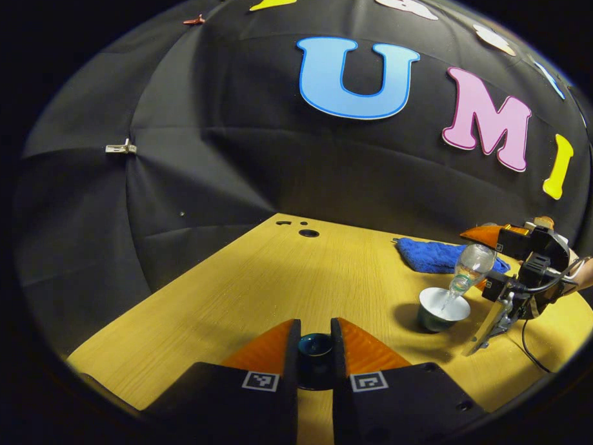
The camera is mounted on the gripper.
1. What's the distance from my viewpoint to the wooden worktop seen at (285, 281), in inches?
13.2 in or so.
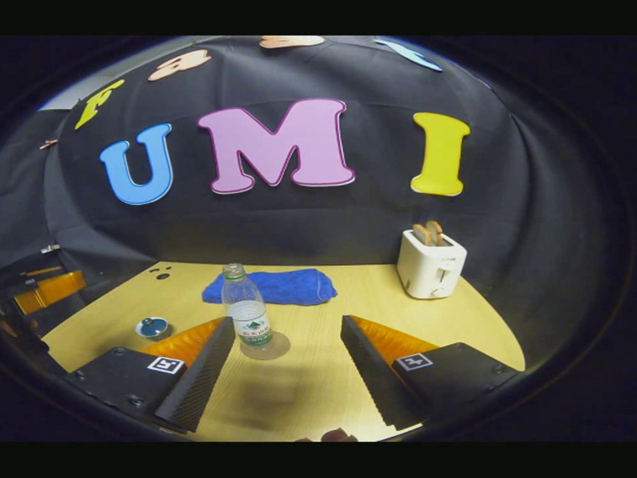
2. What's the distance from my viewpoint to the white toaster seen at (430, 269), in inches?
15.8 in or so.
